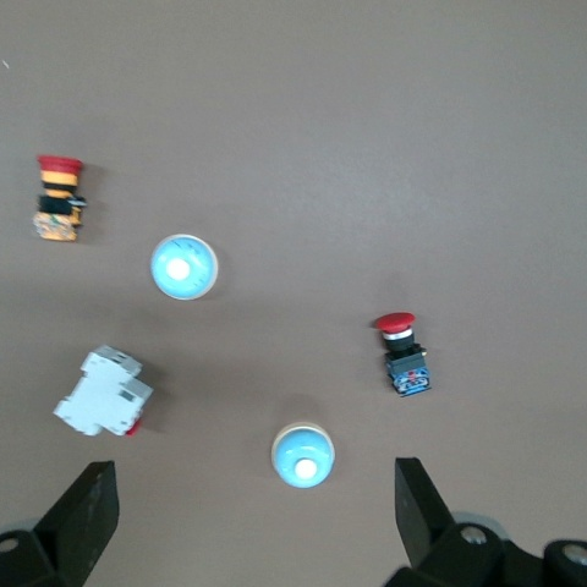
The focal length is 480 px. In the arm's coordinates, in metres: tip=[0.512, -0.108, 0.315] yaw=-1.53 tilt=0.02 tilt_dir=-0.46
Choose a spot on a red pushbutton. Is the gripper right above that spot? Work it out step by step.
Red pushbutton: at (396, 323)
Going straight down, the gripper lands at: (269, 322)
Offset right in the picture: about 0.123 m
Offset up in the picture: about 0.002 m
Picture right, in the arm's axes = (cos(yaw), sin(yaw)) = (cos(-1.53), sin(-1.53)) = (0.041, -0.999)
Picture up, in the arm's axes = (-sin(yaw), cos(yaw)) = (0.999, 0.041)
Move = offset right * picture right + offset up * picture up = 0.123 * (0.041, -0.999) + 0.002 * (0.999, 0.041) = (0.007, -0.123) m
New position = tip + move = (0.512, -0.108) + (0.007, -0.123) = (0.519, -0.231) m
Length of the move = sqrt(0.007^2 + (-0.123)^2) = 0.123 m
Lined up (within 0.02 m)? 0.123 >= 0.02, so no
